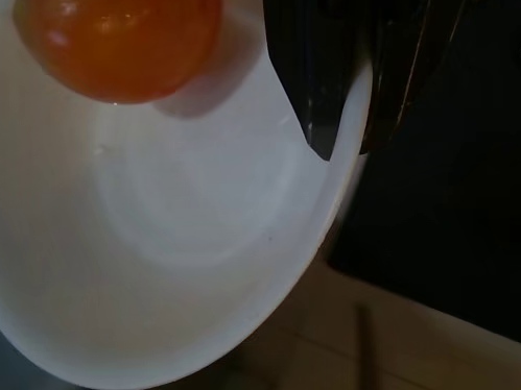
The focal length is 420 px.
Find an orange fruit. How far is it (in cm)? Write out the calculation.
Position in the image: (119, 21)
Edges: (14, 22), (221, 22)
Span in the image = 221 - 14 = 207 px
Physical span: about 5.7 cm
Distance = focal length * physical span / span in the image = 420 * 5.7 / 207 = 11.6 cm
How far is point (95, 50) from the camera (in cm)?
11.2
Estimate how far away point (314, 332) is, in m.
0.801
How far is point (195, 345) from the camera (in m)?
0.097
